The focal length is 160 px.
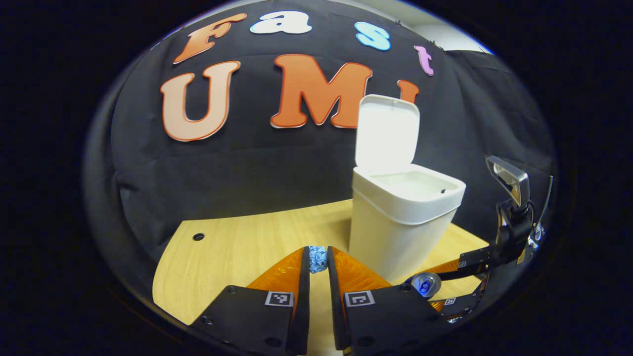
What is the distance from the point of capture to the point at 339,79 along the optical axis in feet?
1.47

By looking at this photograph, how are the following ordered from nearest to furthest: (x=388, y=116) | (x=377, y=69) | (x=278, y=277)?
(x=278, y=277), (x=388, y=116), (x=377, y=69)

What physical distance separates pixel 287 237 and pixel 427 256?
17.90 inches

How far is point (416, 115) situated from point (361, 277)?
45.9cm

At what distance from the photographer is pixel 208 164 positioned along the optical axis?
0.46 metres

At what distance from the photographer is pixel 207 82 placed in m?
0.32

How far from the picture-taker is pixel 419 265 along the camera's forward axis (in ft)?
1.03

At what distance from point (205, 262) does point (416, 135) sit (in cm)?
78.5

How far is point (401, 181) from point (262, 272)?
0.48m

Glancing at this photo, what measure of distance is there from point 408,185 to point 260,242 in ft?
1.68

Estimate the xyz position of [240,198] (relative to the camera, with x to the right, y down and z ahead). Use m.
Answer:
(-0.298, 0.072, 0.565)

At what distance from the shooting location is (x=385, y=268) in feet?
0.88

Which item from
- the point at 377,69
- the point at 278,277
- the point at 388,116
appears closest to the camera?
the point at 278,277

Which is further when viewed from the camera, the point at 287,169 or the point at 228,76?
the point at 287,169

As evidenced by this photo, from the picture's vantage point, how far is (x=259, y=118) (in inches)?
17.64

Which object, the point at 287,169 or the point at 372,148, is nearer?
the point at 372,148

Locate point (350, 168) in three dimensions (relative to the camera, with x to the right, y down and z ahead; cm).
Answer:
(14.2, -6.2, 65.2)

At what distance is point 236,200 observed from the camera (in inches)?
22.20

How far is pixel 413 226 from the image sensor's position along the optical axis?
0.668ft

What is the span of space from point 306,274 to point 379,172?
32.1cm

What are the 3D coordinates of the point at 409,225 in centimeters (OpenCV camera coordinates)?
(14.1, 7.5, 20.3)

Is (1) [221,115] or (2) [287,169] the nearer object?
(1) [221,115]

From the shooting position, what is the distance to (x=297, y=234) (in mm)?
538
